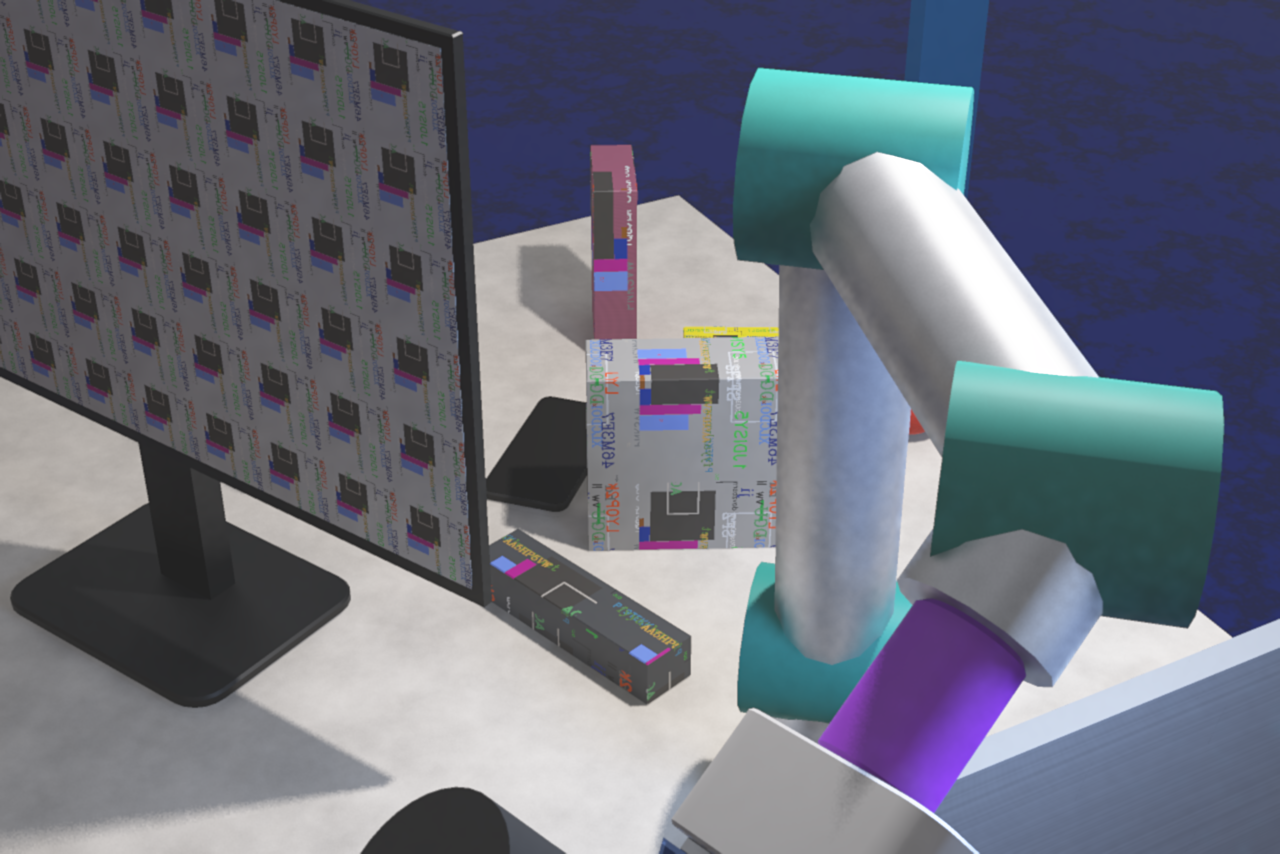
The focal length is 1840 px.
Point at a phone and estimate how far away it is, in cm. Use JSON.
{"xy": [544, 458], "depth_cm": 155.3}
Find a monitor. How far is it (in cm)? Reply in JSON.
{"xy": [243, 310], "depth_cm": 118.3}
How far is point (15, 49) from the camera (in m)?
1.202
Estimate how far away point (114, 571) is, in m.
1.418
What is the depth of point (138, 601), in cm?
138.8
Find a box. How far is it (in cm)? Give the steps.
Pixel: (588, 617)
Edge pixels: (565, 649), (606, 583)
Size in the image = sqrt((606 - 565)^2 + (649 - 583)^2) = 78 px
Actual size: about 5.7 cm
Depth = focal length * actual size / size in the image = 1840 * 5.7 / 78 = 134.5 cm
